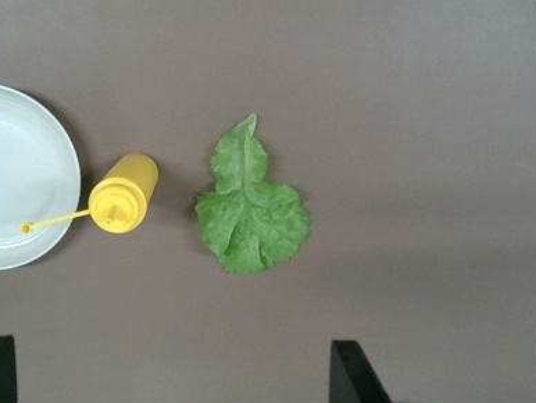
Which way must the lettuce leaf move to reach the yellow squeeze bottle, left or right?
left
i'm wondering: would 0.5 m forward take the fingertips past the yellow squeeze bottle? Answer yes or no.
yes
